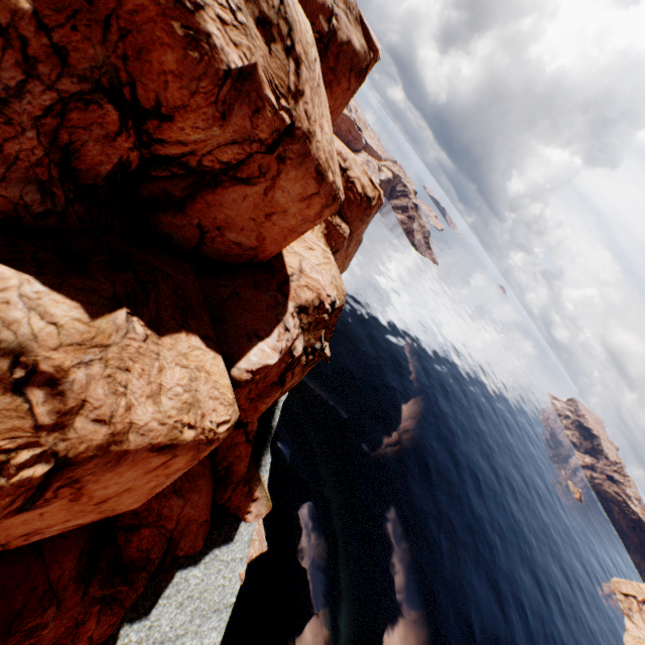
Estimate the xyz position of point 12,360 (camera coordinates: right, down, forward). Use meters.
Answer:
(-8.21, 1.00, 8.55)

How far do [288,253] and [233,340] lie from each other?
9.44 meters

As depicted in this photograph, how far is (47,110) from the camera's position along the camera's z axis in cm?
934

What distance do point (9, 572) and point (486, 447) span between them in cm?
8553

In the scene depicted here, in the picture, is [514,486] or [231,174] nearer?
[231,174]

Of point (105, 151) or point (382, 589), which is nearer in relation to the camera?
point (105, 151)

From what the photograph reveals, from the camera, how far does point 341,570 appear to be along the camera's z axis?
107 ft

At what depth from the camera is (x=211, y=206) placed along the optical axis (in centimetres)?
1719

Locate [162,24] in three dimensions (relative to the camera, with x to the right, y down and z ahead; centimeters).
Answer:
(-475, -885, 959)

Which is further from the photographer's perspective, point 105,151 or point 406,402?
point 406,402

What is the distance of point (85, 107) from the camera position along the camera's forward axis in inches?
403

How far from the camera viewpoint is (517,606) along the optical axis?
173 ft

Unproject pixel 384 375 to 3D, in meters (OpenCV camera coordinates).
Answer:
(11.48, 9.80, 59.72)

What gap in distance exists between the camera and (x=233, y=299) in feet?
68.8

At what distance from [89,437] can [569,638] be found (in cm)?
9169

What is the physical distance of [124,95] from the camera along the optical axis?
34.5ft

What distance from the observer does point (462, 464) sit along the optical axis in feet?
211

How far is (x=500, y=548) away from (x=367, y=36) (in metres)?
76.3

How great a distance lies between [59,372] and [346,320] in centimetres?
5162

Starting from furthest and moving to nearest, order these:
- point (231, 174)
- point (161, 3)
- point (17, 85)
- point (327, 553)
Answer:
point (327, 553) > point (231, 174) > point (161, 3) > point (17, 85)

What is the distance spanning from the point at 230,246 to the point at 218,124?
27.5 feet

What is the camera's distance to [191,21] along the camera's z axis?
1009cm

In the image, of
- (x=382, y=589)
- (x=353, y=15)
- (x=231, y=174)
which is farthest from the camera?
(x=382, y=589)
